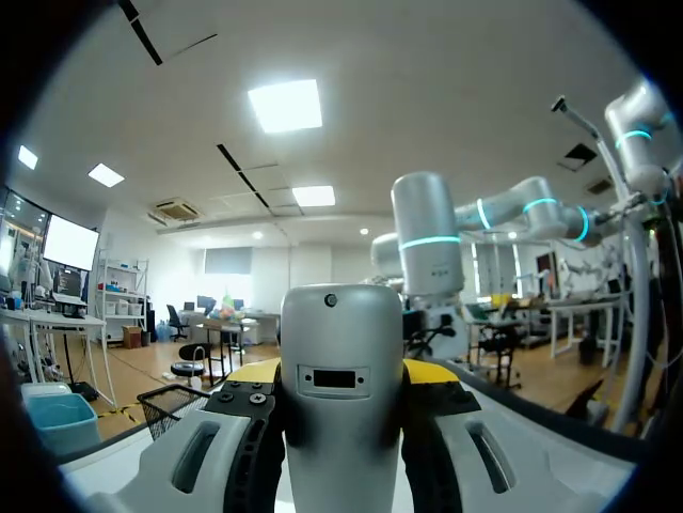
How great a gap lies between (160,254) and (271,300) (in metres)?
2.971

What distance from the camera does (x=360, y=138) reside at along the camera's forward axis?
7.040ft

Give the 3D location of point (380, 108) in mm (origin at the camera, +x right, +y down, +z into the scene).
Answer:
(307, -1426, 1700)

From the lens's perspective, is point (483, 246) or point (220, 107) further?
point (483, 246)

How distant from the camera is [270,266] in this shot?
4906mm

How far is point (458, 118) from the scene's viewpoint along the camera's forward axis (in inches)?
66.65

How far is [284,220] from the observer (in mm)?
4050

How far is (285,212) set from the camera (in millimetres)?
3944

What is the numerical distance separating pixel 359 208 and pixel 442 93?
2.640 m

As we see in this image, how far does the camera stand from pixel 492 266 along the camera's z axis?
4.263 m

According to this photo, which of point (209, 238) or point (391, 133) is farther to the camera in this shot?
point (209, 238)

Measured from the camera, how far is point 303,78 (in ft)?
4.353

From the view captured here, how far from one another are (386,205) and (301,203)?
4.786 ft

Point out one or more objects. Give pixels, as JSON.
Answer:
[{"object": "probe", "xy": [343, 406]}]

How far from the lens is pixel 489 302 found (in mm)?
4091

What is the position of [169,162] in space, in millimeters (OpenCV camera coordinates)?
(-2221, -1267, 1958)

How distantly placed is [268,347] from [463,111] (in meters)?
5.222

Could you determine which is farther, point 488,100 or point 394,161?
point 394,161
